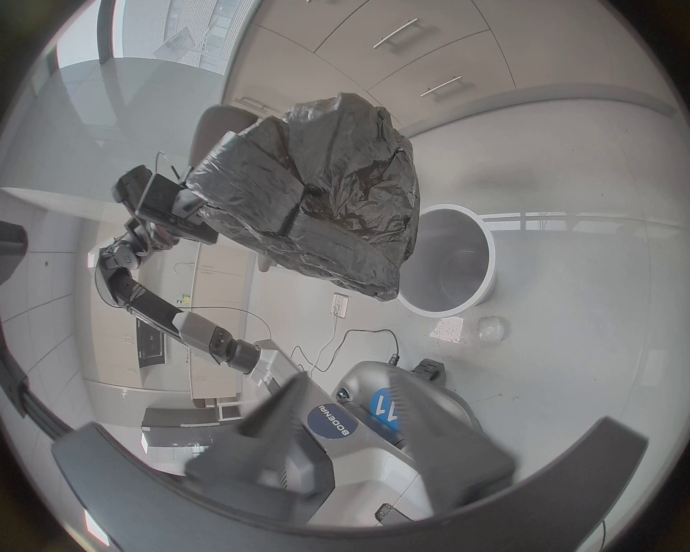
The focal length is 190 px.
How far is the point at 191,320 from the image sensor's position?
375 millimetres

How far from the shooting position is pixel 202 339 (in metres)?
0.378

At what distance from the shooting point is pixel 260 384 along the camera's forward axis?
0.425 metres

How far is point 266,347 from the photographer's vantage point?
1.609 feet

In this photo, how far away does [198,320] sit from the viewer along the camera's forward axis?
1.282ft

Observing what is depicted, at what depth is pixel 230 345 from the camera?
1.435 ft

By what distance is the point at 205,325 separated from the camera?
1.308ft
